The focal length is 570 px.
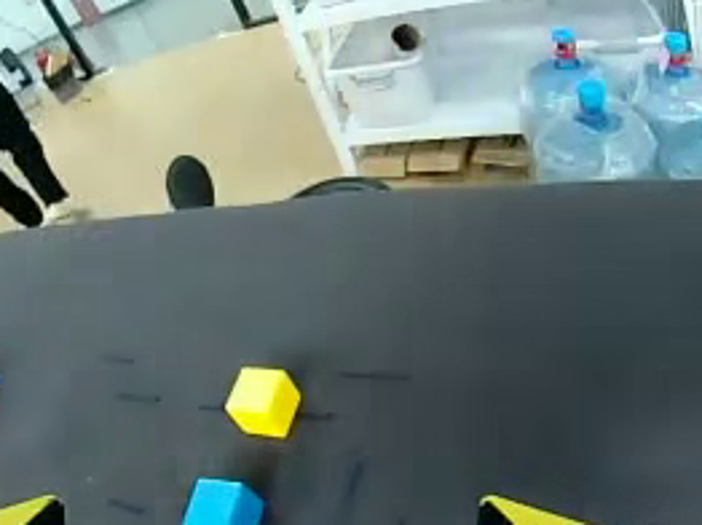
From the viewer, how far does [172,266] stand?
49.8 centimetres

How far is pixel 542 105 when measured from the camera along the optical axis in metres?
1.190

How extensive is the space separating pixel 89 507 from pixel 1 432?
5.91 inches

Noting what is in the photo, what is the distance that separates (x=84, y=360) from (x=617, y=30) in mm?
1637

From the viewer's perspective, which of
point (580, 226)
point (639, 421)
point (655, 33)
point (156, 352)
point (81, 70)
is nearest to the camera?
point (639, 421)

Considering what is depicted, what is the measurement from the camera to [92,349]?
1.468 ft

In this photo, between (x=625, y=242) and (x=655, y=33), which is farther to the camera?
(x=655, y=33)

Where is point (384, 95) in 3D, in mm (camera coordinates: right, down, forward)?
(104, -493, 1620)

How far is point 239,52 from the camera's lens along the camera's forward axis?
3248mm

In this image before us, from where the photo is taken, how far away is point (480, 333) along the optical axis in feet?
1.125

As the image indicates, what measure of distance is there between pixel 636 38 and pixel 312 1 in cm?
90.0

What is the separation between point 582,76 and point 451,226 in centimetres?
99.0

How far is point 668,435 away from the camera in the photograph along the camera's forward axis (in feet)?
0.838

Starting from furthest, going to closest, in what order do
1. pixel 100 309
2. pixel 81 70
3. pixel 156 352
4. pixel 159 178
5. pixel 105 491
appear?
pixel 81 70, pixel 159 178, pixel 100 309, pixel 156 352, pixel 105 491

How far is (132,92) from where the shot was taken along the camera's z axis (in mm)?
3421

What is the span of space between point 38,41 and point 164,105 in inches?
74.68

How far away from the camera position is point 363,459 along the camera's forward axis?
0.998 feet

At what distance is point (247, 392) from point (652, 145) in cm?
99.2

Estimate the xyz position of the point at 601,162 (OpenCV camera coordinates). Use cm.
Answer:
(47.5, -19.5, 98.9)

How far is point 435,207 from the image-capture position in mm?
443

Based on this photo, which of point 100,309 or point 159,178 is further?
point 159,178

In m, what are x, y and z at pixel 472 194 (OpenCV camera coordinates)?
(0.097, -0.055, 0.441)

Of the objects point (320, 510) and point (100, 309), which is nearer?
point (320, 510)
